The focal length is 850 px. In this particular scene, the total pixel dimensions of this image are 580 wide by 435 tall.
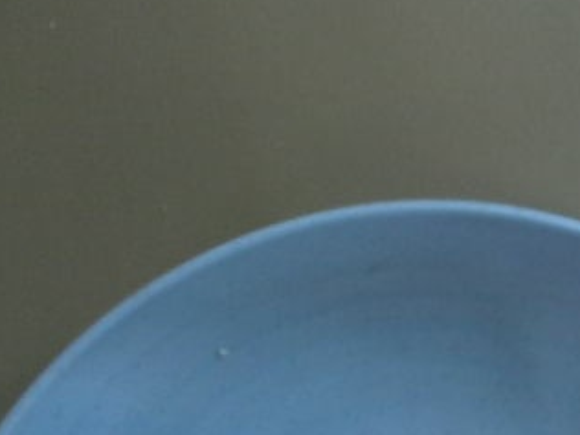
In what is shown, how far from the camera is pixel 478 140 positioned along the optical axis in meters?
0.21

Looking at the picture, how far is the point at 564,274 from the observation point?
0.624 feet

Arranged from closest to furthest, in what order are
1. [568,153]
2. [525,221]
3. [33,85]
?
[525,221] < [568,153] < [33,85]

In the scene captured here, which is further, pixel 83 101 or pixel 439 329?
pixel 83 101

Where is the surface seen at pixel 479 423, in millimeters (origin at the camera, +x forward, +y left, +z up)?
(202, -45, -49)

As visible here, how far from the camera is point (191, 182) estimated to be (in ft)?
0.72

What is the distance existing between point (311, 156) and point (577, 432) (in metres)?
0.09

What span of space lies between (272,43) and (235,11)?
0.49 inches

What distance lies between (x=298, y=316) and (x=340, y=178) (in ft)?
0.12

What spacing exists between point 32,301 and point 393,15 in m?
0.12

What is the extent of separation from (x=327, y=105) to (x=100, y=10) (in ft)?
0.21

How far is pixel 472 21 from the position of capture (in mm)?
211

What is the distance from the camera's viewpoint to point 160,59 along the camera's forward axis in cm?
22.2

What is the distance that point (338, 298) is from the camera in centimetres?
20.0

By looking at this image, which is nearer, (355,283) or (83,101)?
(355,283)

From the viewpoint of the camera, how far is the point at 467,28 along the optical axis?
8.32 inches

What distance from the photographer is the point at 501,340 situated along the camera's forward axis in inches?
7.84

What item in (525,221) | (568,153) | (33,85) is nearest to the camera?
(525,221)

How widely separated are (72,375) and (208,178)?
57mm

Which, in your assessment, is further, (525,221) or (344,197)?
(344,197)

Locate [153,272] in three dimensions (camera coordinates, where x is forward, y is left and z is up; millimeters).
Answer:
(220, 34, -14)

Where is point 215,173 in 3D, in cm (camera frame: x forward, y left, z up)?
(21.9, 1.9, 1.1)

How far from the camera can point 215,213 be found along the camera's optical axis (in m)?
0.22
